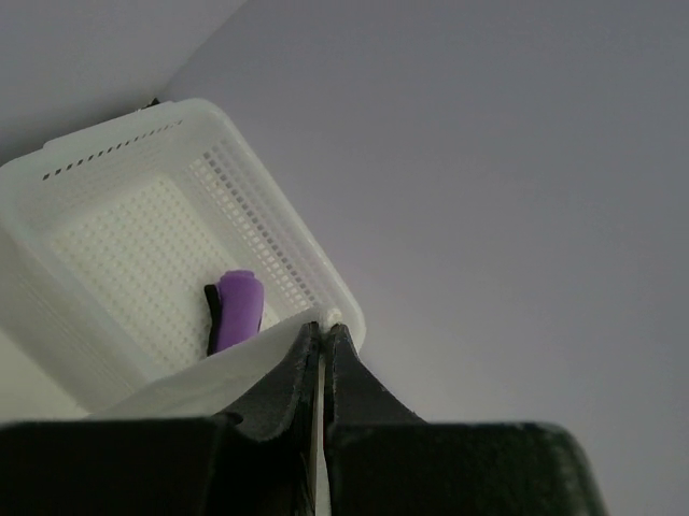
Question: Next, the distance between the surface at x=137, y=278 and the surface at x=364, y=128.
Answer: 29.5 cm

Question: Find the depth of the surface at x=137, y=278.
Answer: 43.3 cm

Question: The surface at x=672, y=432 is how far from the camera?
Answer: 56.6 cm

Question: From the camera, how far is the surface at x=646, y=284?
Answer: 46.5 cm

